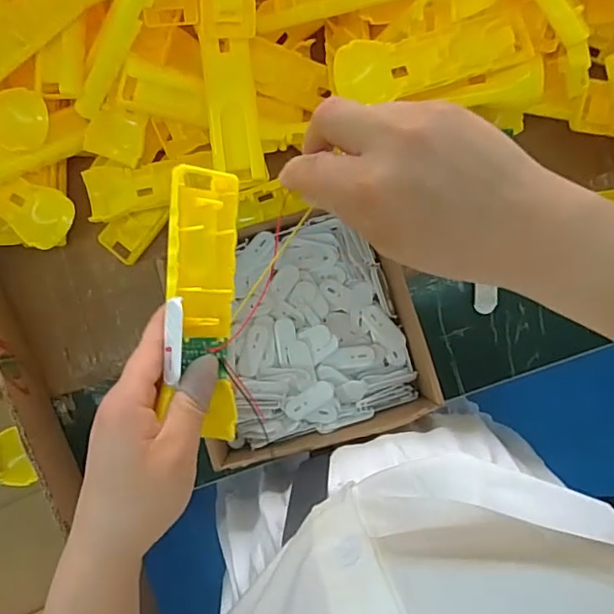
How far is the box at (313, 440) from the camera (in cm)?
49.2
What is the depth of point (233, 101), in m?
0.43
